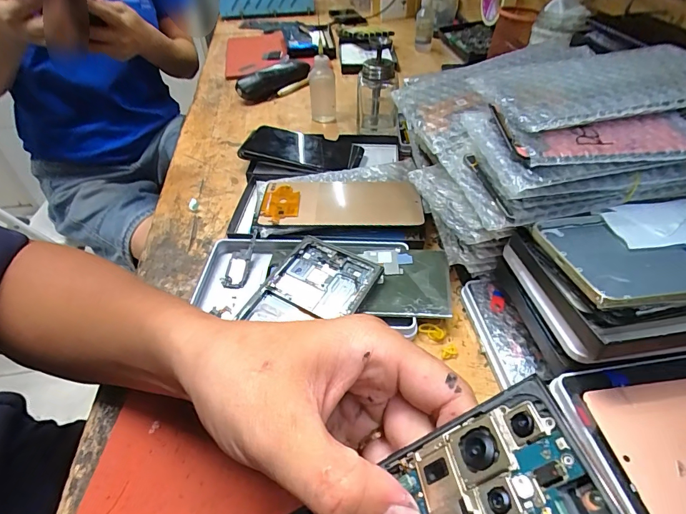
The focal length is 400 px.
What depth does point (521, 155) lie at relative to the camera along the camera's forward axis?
0.788ft

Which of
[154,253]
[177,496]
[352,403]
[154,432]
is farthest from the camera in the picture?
[154,253]

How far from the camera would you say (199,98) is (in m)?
0.64

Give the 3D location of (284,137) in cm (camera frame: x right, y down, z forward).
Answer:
(-7.1, -14.5, 48.2)

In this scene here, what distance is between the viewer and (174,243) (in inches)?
15.51

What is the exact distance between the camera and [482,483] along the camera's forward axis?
0.13 m

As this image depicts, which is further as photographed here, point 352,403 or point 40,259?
point 40,259

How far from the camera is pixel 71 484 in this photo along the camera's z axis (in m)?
0.24

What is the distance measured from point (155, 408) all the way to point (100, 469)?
44mm

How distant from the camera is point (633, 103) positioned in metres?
0.24

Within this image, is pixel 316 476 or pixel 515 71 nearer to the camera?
pixel 316 476

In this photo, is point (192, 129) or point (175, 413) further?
point (192, 129)

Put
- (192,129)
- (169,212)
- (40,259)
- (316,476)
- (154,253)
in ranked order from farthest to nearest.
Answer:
(192,129), (169,212), (154,253), (40,259), (316,476)

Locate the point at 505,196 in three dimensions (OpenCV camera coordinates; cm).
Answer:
(10.2, -3.8, 24.8)

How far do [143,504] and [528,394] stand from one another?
220mm

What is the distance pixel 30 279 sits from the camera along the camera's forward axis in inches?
10.77

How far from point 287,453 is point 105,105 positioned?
743 millimetres

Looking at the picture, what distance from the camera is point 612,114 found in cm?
23.8

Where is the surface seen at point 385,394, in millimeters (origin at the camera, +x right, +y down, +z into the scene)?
(18, 59, 169)

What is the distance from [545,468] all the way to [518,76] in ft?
0.83

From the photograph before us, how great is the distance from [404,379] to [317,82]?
49.8cm

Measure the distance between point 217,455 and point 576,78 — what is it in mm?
334

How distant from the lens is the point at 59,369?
27.5 cm
